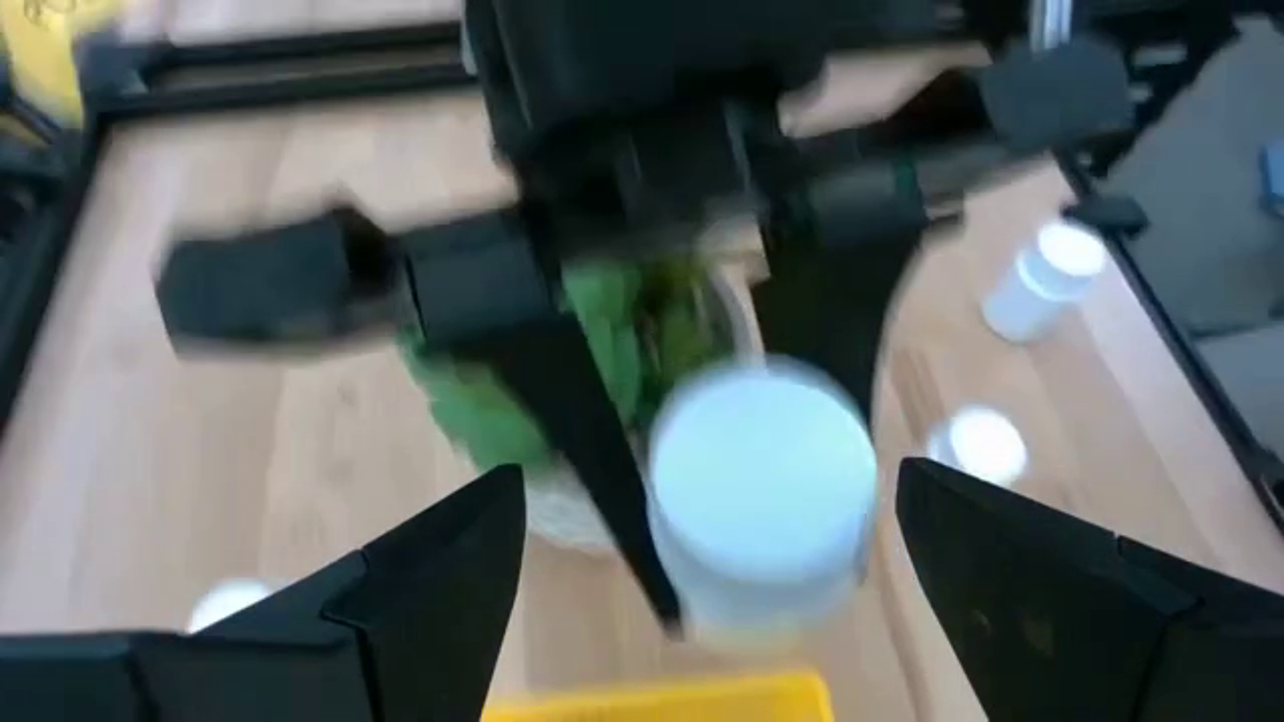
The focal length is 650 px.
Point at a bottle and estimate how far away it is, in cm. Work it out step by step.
Position in the image: (1058, 263)
Edges: (1019, 255), (1070, 306)
Size in the image = √((1070 - 1019)² + (306 - 255)²) = 72 px
Actual size ≈ 4.2 cm
Depth = focal length · actual size / size in the image = 650 · 4.2 / 72 = 37.9 cm
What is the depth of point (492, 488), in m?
0.10
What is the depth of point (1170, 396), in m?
0.40
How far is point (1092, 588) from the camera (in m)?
0.07
